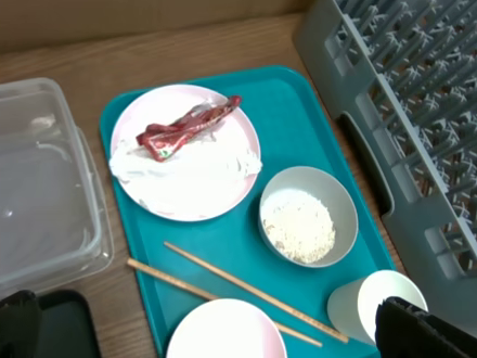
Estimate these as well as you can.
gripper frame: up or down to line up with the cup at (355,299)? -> down
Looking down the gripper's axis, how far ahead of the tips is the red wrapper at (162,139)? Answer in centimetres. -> 32.1
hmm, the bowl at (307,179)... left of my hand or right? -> right
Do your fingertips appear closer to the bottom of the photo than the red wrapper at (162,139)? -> yes
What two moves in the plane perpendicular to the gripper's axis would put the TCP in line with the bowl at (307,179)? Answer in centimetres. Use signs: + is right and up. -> (+12.1, -11.5)
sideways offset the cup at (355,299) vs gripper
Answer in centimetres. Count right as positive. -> +14.5
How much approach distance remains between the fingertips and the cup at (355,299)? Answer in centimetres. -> 19.4
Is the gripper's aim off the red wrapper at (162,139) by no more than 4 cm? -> no
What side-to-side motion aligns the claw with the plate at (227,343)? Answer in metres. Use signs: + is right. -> +0.018
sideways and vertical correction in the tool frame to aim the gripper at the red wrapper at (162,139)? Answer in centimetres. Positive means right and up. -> (-5.6, -6.0)
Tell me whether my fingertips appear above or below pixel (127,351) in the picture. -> above
